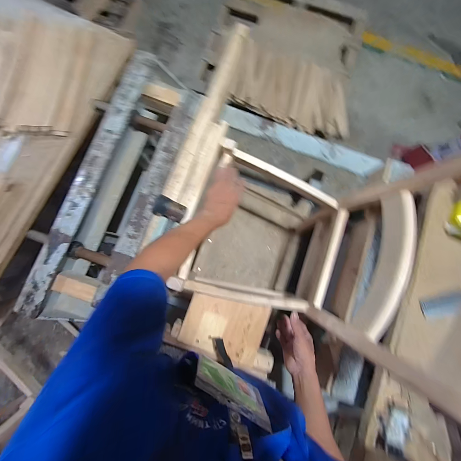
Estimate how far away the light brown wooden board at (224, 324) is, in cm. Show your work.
Opposite edges: (185, 314), (262, 339)
Real size: about 22.0 cm
Size in pixels = sqrt((262 - 185)^2 + (339 - 314)^2) = 81 px
Focal length: about 230 px
Depth = focal length * real size / size in pixels = 230 * 22.0 / 81 = 62.5 cm
